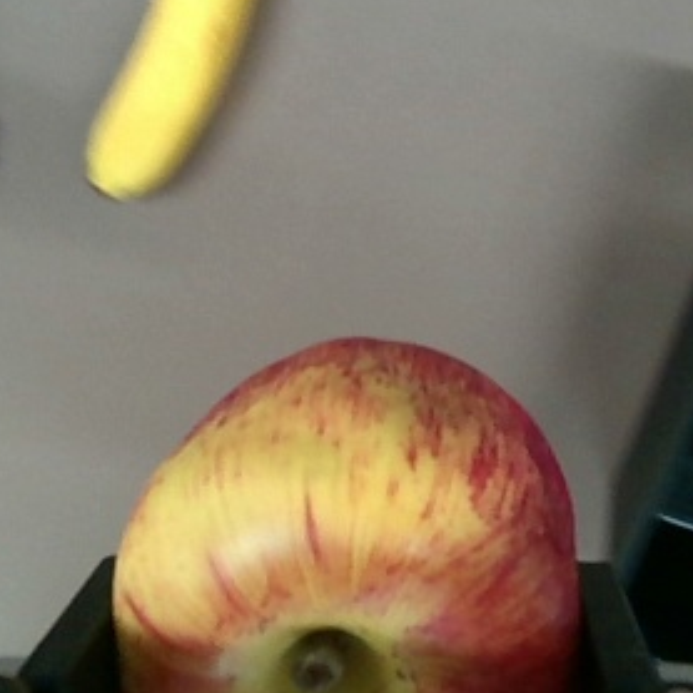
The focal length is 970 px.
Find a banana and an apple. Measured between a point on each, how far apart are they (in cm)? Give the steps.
Banana: at (173, 76), depth ≈ 42.0 cm
Apple: at (350, 594), depth ≈ 12.4 cm
Offset across the image ≈ 15.9 cm
Depth offset = 42.0 - 12.4 = 29.6 cm
Distance = sqrt(offset across the image^2 + depth offset^2) = sqrt(15.9^2 + 29.6^2) = 33.6 cm
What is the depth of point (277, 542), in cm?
12.3
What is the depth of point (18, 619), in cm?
57.7
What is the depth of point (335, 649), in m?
0.133
